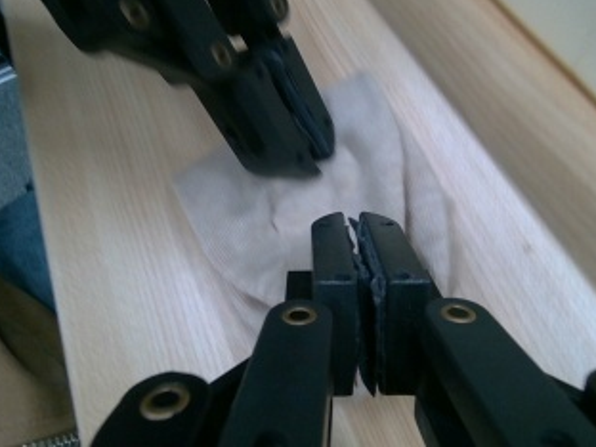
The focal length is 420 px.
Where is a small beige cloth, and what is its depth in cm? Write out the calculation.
Position in the image: (253, 212)
Edges: (229, 280), (431, 168)
Size in the image = sqrt((431 - 229)^2 + (280 - 168)^2) = 231 px
True size: about 8.4 cm
Depth = focal length * true size / size in the image = 420 * 8.4 / 231 = 15.3 cm
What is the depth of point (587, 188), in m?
0.143
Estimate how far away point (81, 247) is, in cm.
16.0
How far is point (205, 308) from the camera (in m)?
0.145
